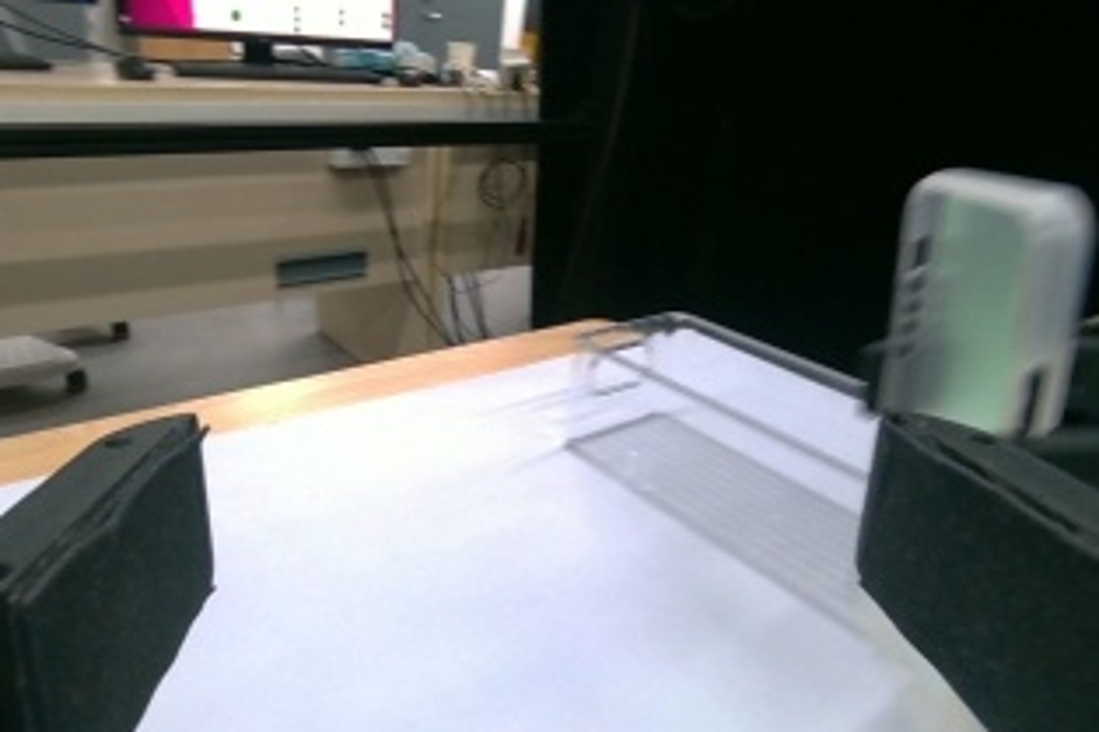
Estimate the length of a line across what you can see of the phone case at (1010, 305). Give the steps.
Actual span ≈ 3.9 cm
Edge pixels: (896, 287), (1076, 316)
Span in pixels = √((1076 - 896)² + (316 - 287)²) = 182 px
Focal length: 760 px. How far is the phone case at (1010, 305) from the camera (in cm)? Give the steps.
Distance = focal length · actual span / span in pixels = 760 · 3.9 / 182 = 16.3 cm
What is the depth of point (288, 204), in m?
1.53
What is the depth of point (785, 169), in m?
1.34
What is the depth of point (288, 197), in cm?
152.3
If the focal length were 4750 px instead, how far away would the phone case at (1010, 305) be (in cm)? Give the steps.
Distance = focal length · actual span / span in pixels = 4750 · 3.9 / 182 = 101.8 cm
